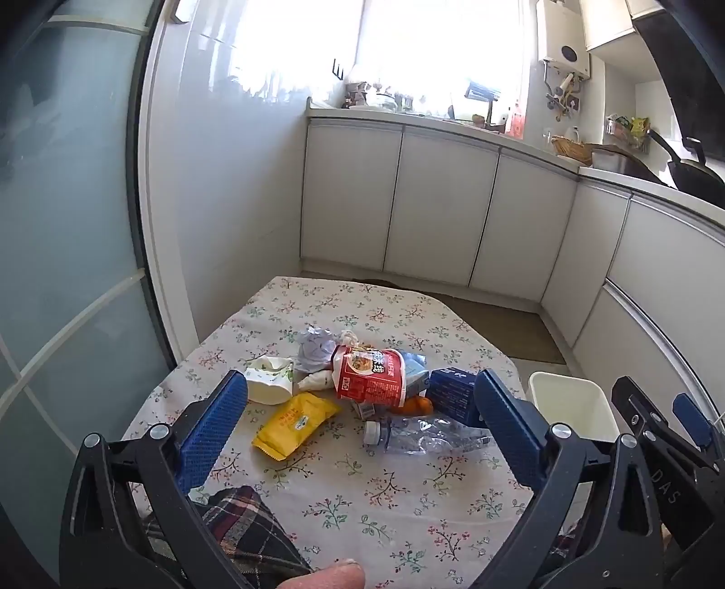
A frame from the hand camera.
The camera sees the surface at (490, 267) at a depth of 45.7 inches.
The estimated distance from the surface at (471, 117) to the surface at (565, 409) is 54.9 inches.
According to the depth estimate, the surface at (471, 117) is 46.1 inches from the camera.
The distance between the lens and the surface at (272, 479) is 10.9 inches.
